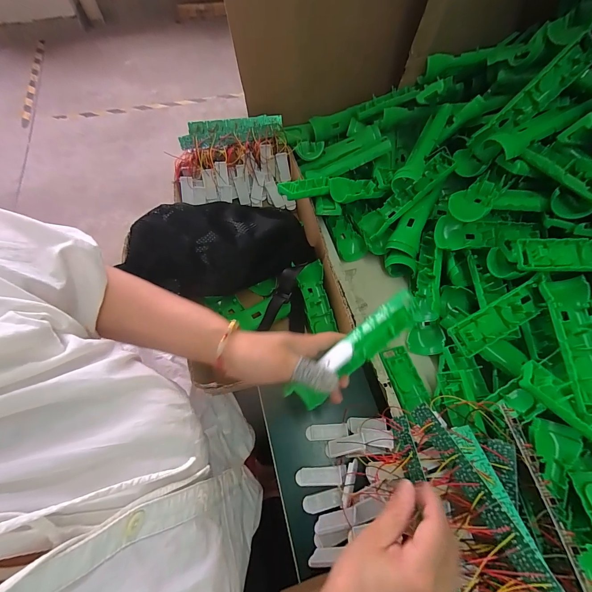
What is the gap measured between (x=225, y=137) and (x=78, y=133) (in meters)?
1.201

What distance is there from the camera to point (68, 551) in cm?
14.9

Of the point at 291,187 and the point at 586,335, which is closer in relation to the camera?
the point at 586,335

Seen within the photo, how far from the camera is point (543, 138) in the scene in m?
0.379

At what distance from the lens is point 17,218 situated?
0.770 ft

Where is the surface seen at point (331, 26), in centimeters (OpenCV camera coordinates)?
(7.4, -56.5, 63.0)

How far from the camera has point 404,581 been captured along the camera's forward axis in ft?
0.661

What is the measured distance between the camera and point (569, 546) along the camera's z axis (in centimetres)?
25.7

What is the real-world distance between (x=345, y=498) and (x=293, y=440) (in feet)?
0.335

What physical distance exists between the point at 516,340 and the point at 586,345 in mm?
69

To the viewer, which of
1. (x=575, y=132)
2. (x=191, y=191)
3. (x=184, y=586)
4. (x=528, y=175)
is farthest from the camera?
(x=191, y=191)

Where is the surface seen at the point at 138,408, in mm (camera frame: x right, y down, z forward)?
(-120, 85, 229)

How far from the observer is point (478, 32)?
1.572ft

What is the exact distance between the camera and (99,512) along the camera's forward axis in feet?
0.575

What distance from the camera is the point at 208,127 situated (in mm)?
519

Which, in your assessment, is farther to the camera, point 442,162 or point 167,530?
point 442,162

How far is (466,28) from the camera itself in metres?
0.470

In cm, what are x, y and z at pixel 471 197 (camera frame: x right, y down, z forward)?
(24.0, -13.5, 41.1)

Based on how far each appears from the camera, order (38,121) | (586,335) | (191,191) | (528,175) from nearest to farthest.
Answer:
(586,335) → (528,175) → (191,191) → (38,121)

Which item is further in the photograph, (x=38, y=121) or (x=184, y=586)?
(x=38, y=121)

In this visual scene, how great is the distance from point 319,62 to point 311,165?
0.356 metres

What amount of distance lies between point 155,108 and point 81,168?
17.39 inches

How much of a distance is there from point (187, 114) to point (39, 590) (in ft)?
5.661
